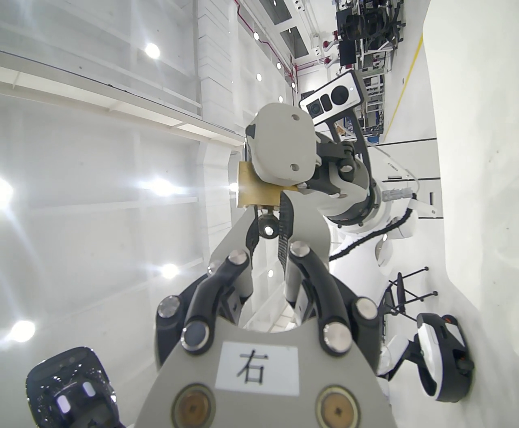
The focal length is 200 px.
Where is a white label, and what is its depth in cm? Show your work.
Pixel: (247, 367)
Endpoints: (219, 365), (298, 372)
Span in pixels = √((298 − 219)² + (372 − 365)²) = 79 px
Real span ≈ 2.2 cm
Distance = focal length × real span ÷ span in pixels = 200 × 2.2 ÷ 79 = 5.6 cm
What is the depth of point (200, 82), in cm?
384.8
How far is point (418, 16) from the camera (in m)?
2.211
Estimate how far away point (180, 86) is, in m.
3.586
